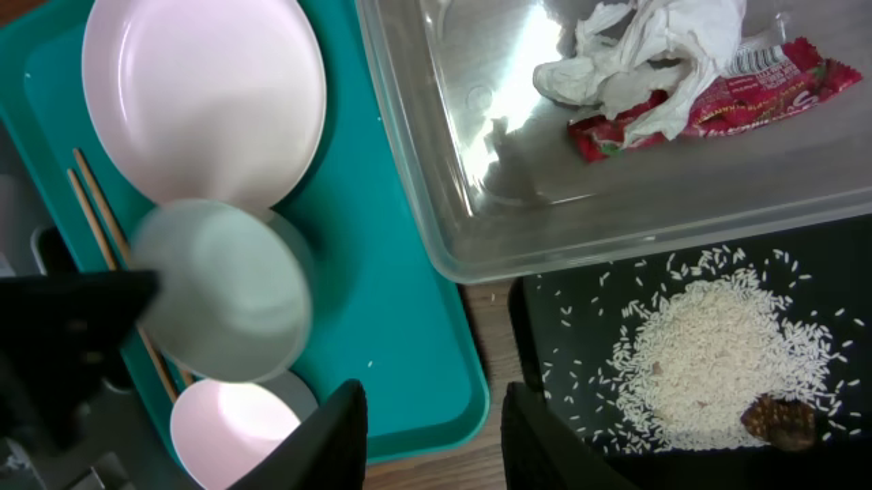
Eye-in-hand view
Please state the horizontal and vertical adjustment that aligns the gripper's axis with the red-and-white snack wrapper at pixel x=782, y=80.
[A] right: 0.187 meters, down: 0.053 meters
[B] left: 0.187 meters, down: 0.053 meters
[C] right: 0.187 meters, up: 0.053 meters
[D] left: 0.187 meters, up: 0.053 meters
C
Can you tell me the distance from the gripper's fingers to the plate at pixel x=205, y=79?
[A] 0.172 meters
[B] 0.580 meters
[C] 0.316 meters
C
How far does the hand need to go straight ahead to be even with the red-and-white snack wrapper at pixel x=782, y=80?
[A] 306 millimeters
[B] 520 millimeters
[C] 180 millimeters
C
